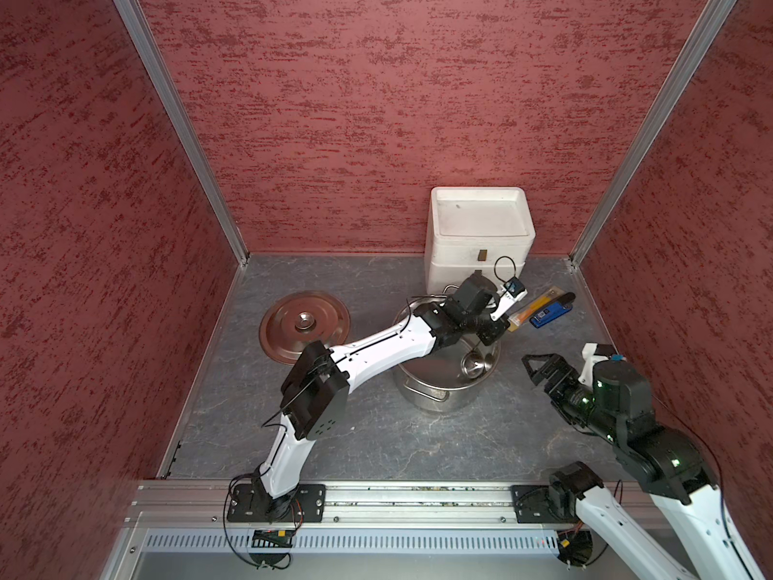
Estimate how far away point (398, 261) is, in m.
1.222
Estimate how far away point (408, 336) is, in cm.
57.9
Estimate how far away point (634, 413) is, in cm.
47.9
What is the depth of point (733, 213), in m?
0.699
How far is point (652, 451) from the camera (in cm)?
45.0
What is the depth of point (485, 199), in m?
1.047
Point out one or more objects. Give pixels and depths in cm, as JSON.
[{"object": "blue stapler", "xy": [564, 303], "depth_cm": 106.2}]
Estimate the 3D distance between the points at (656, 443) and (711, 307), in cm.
46.4
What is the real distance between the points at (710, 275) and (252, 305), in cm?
117.6
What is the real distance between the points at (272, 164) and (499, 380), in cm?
87.6
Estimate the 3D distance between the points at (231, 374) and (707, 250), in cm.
117.8
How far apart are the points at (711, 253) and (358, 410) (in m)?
0.872
